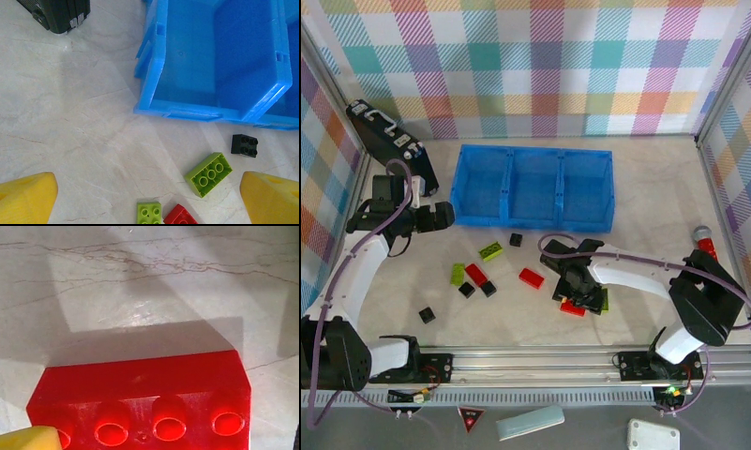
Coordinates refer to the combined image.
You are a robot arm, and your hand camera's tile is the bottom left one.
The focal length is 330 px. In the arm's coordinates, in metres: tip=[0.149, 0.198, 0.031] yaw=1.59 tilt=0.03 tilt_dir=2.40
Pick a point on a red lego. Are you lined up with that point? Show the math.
Red lego: at (149, 414)
Where the gripper would land: (175, 434)
Offset right in the image ≈ -0.007 m
Offset up in the image ≈ 0.005 m
Image right, in the arm's axes = (cos(yaw), sin(yaw)) = (cos(1.59), sin(1.59)) = (-0.019, 1.000)
Image up, in the arm's axes = (-sin(yaw), cos(yaw)) = (-1.000, -0.019)
Move = offset right × image right + offset up × image up = -0.007 × (-0.019, 1.000) + 0.005 × (-1.000, -0.019) = (-0.005, -0.007) m
Goal = tip + move = (0.149, 0.198) + (-0.005, -0.007) = (0.144, 0.191) m
Length of the move = √((-0.005)² + (-0.007)²) = 0.009 m
Lined up (within 0.02 m)? 0.009 < 0.02, so yes
